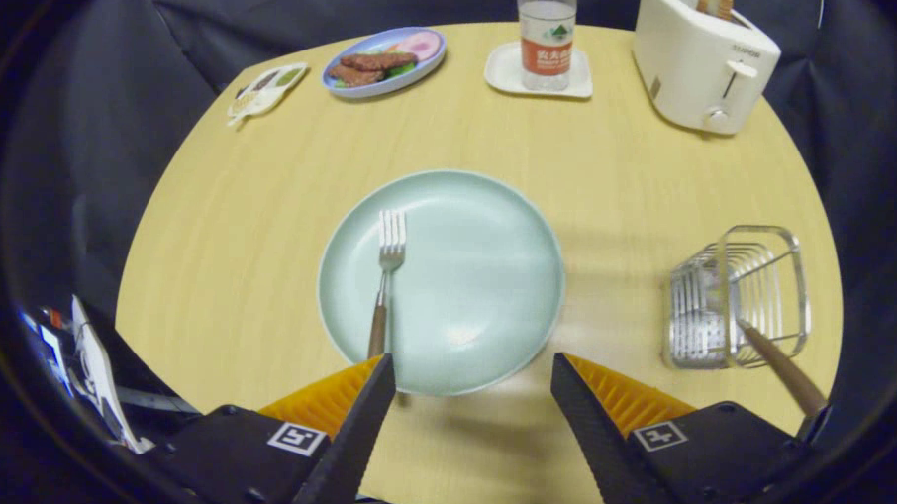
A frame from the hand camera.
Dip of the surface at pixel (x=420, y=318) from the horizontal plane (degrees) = 1
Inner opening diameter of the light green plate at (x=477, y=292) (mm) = 203
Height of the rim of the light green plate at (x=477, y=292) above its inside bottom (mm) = 21
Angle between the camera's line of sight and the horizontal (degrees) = 66
